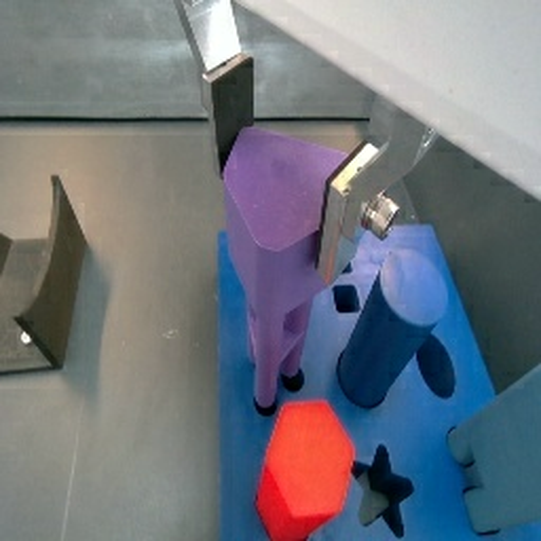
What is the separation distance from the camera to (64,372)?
0.308 meters

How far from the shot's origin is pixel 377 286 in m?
0.196

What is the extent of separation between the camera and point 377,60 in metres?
0.072

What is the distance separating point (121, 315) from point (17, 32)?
35.5cm

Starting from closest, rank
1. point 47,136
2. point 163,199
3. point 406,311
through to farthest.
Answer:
1. point 406,311
2. point 163,199
3. point 47,136

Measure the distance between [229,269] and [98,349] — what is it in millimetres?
143

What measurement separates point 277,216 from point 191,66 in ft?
1.369

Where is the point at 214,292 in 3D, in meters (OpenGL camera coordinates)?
(-0.054, -0.018, -0.358)

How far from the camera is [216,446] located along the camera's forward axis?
288mm

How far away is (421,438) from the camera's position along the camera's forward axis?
25.2cm

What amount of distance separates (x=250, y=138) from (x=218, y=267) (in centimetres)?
17.1

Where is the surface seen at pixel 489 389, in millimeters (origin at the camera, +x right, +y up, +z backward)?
(189, -75, -274)

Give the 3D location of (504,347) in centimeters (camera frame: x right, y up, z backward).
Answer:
(23.2, -5.6, -31.6)

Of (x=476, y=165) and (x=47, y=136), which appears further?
(x=47, y=136)

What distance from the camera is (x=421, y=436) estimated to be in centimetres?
25.3

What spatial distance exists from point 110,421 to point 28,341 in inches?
4.01

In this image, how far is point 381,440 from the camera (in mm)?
249

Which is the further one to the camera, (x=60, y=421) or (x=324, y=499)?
(x=60, y=421)

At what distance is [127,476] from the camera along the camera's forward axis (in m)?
0.273

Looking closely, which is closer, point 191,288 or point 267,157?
point 267,157

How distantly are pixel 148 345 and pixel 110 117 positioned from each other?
0.286 m

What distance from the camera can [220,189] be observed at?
42.8cm

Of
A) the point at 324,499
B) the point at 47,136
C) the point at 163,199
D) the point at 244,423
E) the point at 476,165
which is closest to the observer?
the point at 324,499
